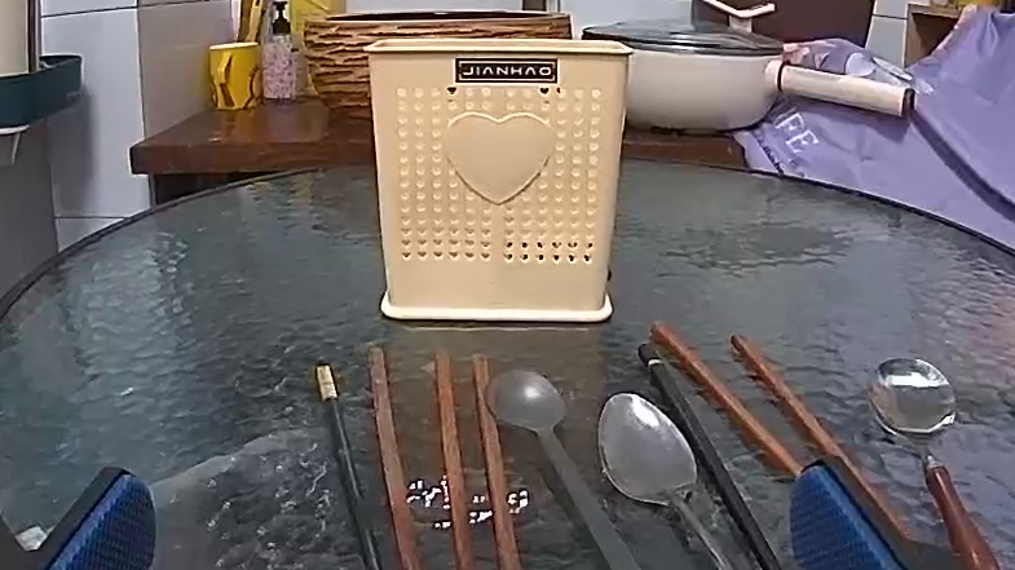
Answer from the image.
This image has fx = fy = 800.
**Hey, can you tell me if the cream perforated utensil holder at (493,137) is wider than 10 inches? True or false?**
false

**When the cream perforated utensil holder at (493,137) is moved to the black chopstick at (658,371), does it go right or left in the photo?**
right

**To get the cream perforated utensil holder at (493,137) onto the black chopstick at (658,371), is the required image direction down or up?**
down

